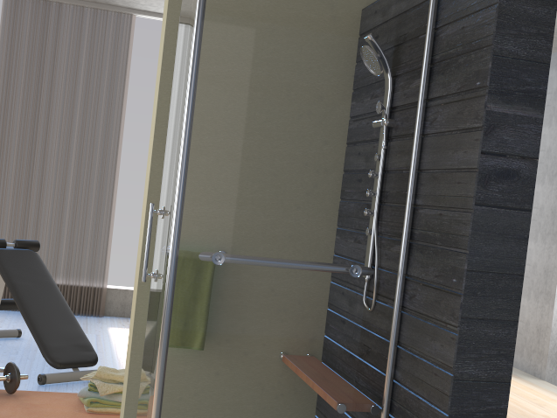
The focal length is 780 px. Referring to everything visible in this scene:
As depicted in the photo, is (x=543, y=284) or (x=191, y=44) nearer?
(x=191, y=44)

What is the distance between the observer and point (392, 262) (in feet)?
9.06

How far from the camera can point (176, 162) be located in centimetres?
267

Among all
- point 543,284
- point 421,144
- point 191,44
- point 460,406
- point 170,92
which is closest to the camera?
point 460,406

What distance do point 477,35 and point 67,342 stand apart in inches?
131

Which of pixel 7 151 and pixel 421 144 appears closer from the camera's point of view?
pixel 421 144

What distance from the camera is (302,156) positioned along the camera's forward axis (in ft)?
8.74

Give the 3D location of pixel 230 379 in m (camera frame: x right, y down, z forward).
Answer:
(-0.16, 0.58, 2.63)

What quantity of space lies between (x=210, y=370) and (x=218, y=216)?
523 mm

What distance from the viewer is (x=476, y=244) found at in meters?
2.38

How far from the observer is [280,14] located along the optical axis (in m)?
2.63

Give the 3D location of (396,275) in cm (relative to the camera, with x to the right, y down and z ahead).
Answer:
(42, 24, 277)

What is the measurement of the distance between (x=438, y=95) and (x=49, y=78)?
192 inches

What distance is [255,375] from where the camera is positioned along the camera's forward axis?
8.71ft

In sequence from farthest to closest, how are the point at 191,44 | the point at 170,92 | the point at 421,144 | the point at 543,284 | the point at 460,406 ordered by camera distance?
the point at 543,284 > the point at 170,92 > the point at 421,144 > the point at 191,44 > the point at 460,406

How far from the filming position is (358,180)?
2.72 metres

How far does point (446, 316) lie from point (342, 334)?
421mm

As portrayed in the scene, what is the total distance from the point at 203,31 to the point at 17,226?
15.5ft

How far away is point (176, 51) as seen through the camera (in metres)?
3.08

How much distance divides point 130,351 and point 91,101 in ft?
13.1

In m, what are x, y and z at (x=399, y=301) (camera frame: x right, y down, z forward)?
(0.43, 0.33, 2.77)

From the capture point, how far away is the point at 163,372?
2.58m

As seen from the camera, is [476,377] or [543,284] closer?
[476,377]
